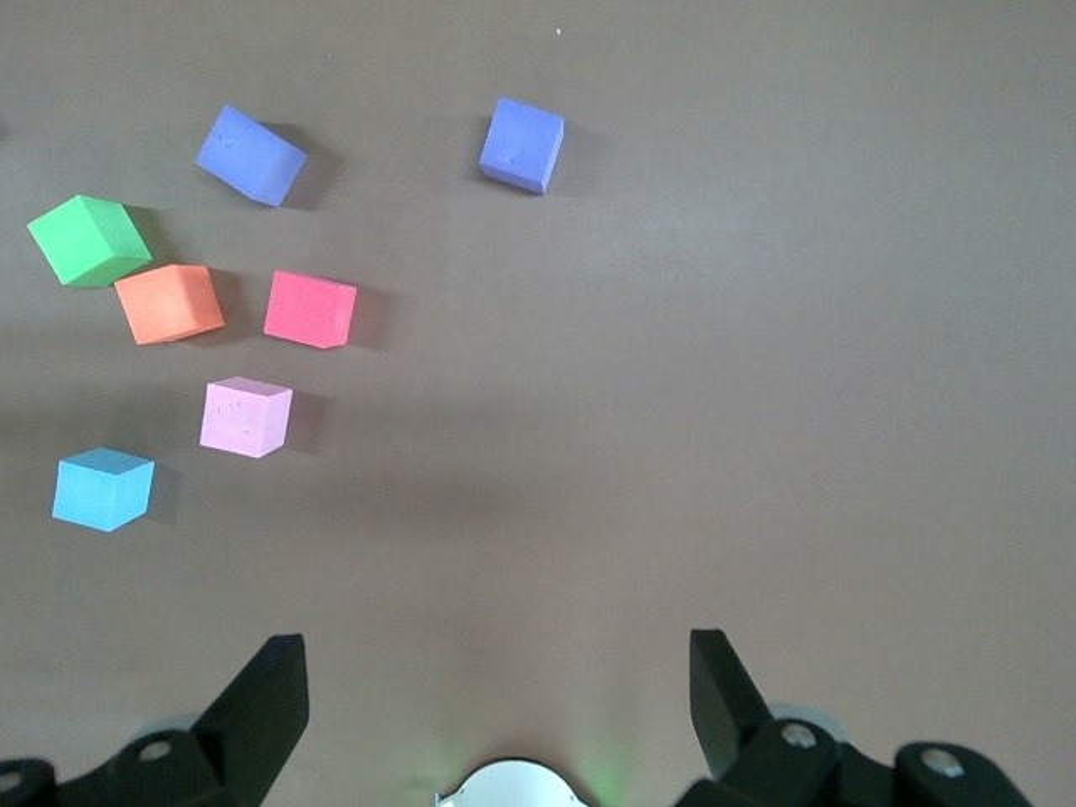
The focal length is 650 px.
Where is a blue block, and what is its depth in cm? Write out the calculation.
Location: (244, 155)
Edge pixels: (233, 185), (268, 130)
Apparent size = √((268 − 233)² + (185 − 130)²) = 65 px
True size ≈ 5.9 cm
Depth = focal length × true size / apparent size = 650 × 5.9 / 65 = 59.0 cm
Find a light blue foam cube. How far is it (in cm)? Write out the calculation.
Location: (103, 483)
Edge pixels: (94, 529), (110, 449)
Apparent size = √((110 − 94)² + (529 − 449)²) = 82 px
True size ≈ 8.5 cm
Depth = focal length × true size / apparent size = 650 × 8.5 / 82 = 67.4 cm
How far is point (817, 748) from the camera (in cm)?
10.0
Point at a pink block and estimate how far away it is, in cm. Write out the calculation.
Location: (311, 310)
Edge pixels: (270, 302), (350, 319)
Apparent size = √((350 − 270)² + (319 − 302)²) = 82 px
True size ≈ 7.4 cm
Depth = focal length × true size / apparent size = 650 × 7.4 / 82 = 58.7 cm
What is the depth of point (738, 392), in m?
0.660
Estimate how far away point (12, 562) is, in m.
0.719
